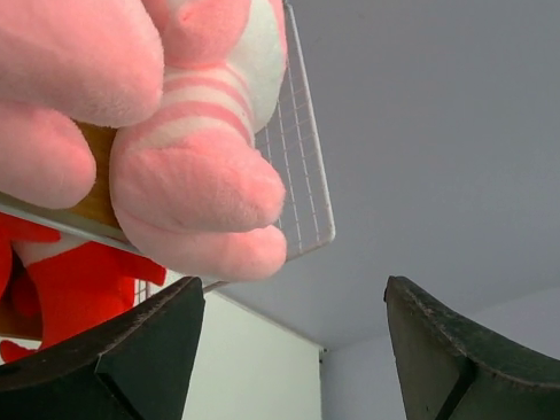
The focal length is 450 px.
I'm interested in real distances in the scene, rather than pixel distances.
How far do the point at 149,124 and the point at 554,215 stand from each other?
674 mm

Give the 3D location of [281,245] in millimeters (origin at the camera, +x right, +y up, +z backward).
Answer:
(1, -17, -217)

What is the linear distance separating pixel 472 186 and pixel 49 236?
530 mm

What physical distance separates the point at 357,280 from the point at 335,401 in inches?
14.51

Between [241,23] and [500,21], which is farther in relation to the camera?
[500,21]

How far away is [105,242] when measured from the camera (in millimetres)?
221

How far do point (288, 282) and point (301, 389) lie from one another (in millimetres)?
278

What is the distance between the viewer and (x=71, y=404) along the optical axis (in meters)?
0.07

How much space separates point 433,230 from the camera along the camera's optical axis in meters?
0.69

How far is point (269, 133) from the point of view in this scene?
30.8cm

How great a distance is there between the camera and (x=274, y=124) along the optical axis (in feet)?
1.01

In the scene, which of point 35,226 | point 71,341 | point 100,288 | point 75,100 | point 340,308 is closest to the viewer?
point 71,341

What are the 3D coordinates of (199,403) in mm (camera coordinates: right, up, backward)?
(-132, -316, -727)

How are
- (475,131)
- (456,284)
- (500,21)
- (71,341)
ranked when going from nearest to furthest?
(71,341)
(500,21)
(475,131)
(456,284)

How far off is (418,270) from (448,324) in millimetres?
731

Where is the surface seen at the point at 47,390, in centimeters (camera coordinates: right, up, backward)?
(-3.3, -2.6, -6.5)

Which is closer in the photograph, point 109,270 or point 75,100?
point 75,100

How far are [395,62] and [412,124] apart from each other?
9.0 cm

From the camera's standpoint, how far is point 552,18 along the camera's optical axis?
16.64 inches

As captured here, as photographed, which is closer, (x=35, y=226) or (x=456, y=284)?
(x=35, y=226)

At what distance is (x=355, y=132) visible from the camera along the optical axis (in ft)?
1.79

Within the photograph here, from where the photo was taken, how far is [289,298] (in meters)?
0.88

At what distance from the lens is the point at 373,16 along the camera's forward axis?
0.43 meters
